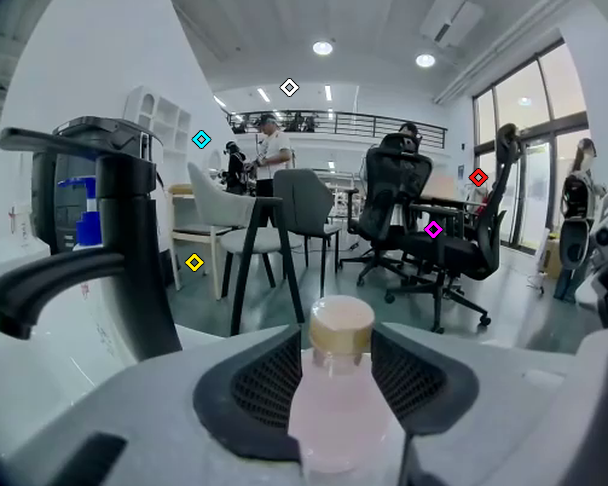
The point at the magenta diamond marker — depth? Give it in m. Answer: 0.74m.
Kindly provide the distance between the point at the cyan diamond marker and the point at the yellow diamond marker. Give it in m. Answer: 2.28m.
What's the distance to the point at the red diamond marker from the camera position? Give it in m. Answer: 3.65m.
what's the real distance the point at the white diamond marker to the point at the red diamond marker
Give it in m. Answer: 6.99m.
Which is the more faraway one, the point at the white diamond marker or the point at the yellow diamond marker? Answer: The point at the white diamond marker.
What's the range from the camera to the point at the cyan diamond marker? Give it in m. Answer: 2.74m.
